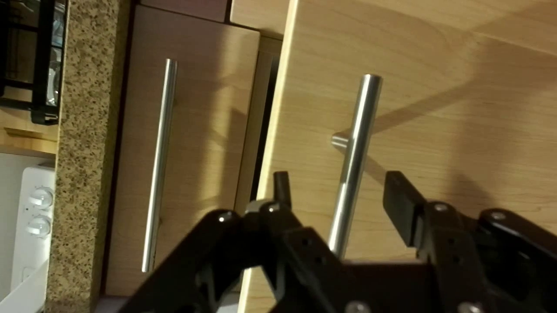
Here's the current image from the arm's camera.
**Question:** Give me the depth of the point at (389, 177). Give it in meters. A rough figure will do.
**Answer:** 0.16 meters

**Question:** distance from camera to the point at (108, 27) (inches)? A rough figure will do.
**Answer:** 11 inches

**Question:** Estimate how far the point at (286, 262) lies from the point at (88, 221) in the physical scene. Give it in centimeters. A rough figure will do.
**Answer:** 27 centimeters

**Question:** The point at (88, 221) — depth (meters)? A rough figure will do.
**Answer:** 0.30 meters

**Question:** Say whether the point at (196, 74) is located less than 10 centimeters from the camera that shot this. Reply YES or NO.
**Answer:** NO

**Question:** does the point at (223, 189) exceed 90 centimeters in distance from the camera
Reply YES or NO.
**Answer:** NO

